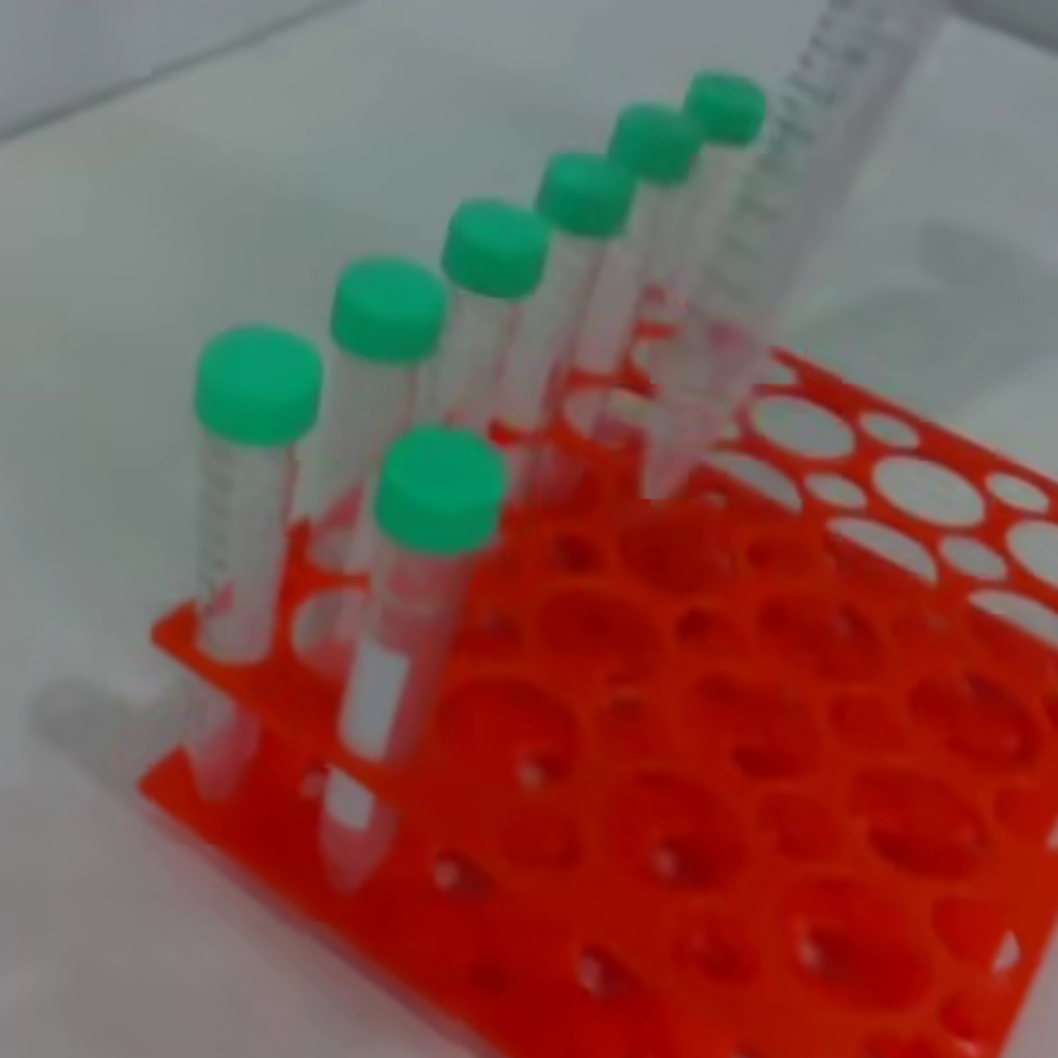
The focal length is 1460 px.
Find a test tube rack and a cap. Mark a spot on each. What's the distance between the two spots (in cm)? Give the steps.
Test tube rack: pixel (754, 792), depth ≈ 27.1 cm
Cap: pixel (257, 373), depth ≈ 23.6 cm
Offset in the image plane ≈ 11.4 cm
Depth offset = 27.1 - 23.6 = 3.5 cm
Total distance = √(offset in the image plane² + depth offset²) = √(11.4² + 3.5²) = 11.9 cm
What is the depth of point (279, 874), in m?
0.30
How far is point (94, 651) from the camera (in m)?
0.34
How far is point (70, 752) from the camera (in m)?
0.32
